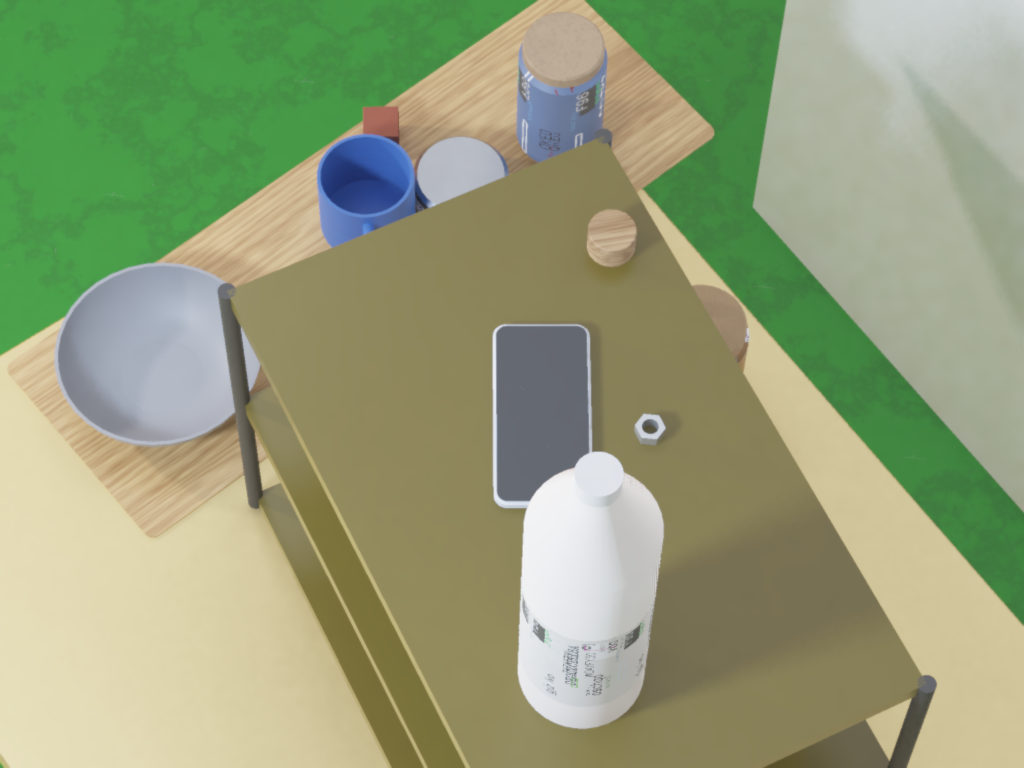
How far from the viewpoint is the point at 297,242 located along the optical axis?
2.697m

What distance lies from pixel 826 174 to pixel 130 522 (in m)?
1.016

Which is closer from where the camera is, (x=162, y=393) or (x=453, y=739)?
(x=453, y=739)

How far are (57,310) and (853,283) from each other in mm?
885

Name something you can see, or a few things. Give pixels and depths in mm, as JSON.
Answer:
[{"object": "nut", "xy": [652, 422], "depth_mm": 2208}, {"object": "jar", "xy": [560, 84], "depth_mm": 2617}]

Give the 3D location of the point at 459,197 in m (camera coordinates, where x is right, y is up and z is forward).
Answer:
(-0.040, 0.141, 2.300)

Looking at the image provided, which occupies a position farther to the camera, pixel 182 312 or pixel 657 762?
pixel 182 312

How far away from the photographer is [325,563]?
7.707 feet

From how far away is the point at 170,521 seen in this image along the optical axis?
2.570 meters

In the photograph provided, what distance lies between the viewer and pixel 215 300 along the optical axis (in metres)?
2.637

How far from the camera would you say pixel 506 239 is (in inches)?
89.90

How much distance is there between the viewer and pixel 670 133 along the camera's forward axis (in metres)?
2.755

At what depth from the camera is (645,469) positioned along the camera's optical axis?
2.197 metres

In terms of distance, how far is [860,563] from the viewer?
8.411ft

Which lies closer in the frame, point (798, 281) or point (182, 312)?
point (182, 312)

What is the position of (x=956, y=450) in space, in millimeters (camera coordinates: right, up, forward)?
(487, -73, 3343)

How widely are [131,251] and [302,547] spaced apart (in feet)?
3.204

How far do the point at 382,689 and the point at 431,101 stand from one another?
0.578m
